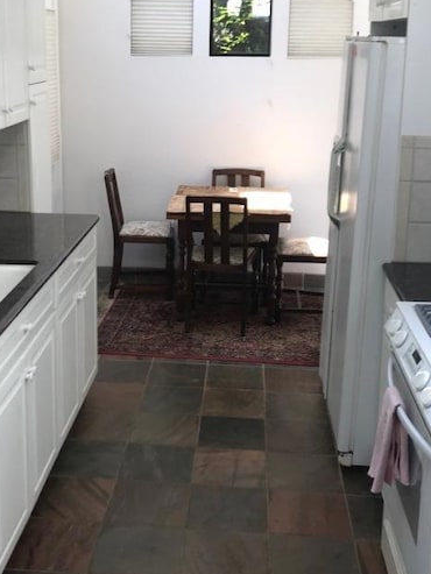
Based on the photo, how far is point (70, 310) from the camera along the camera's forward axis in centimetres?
341

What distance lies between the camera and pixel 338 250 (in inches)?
143

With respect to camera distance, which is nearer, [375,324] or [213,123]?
[375,324]

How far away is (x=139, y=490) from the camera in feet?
10.9

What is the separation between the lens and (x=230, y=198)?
4.88 metres

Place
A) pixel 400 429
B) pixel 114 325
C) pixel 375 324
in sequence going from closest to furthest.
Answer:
pixel 400 429
pixel 375 324
pixel 114 325

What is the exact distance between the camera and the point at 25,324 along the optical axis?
2.67 metres

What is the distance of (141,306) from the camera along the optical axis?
18.1ft

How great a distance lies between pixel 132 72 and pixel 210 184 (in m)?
1.01

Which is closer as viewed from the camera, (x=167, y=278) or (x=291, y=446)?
(x=291, y=446)

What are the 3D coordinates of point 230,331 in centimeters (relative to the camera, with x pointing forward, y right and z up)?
(516, 9, -28)

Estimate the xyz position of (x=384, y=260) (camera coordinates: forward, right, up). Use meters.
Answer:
(3.25, 0.68, 0.11)

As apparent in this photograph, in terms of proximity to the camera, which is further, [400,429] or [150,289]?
[150,289]

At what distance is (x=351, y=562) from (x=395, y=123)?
162 cm

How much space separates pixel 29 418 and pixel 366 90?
174cm

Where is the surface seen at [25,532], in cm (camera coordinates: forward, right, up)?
(302, -71, -91)

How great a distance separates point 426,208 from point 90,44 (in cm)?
342

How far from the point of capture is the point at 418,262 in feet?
10.7

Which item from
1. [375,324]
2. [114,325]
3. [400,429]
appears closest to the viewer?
[400,429]

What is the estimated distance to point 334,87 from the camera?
19.0 ft

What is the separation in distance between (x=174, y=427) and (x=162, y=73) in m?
2.96

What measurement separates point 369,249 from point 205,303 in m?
2.52

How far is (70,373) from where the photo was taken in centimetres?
348
